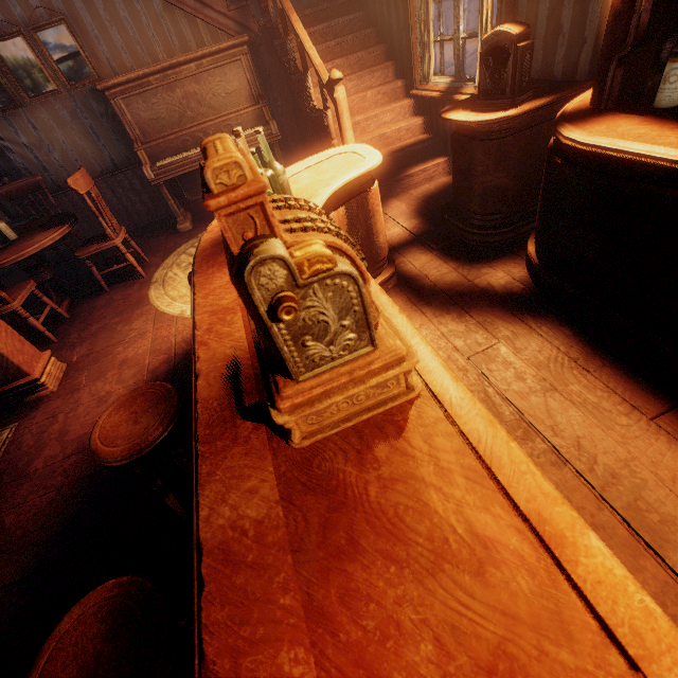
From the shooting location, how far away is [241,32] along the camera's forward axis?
4730 millimetres

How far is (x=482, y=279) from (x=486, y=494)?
7.52ft

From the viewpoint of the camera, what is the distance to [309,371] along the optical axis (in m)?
0.79

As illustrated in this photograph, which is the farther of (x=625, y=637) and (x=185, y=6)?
(x=185, y=6)

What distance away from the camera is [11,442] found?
2617mm

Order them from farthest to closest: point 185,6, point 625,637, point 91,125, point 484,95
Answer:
point 91,125, point 185,6, point 484,95, point 625,637

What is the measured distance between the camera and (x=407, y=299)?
2.71 m

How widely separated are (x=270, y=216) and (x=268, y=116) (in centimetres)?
520

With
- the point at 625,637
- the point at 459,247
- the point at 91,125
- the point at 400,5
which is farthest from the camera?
the point at 91,125

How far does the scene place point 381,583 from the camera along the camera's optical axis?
614 mm

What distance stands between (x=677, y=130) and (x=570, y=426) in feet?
4.83

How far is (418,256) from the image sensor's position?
3102mm

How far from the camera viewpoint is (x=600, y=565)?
55 centimetres

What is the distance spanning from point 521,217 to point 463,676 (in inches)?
124

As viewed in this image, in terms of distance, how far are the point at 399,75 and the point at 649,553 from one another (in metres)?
5.49

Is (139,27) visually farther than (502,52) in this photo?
Yes

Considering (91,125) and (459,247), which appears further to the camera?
(91,125)

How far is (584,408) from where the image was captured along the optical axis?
1746mm

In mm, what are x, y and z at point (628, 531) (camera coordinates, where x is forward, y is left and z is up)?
(1353, -1156, -767)

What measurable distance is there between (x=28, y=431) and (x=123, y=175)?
4.29m

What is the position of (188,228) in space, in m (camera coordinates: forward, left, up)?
(5.05, 2.25, 1.65)

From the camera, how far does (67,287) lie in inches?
167

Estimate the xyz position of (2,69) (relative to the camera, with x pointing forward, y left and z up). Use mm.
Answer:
(4238, 4205, 3371)
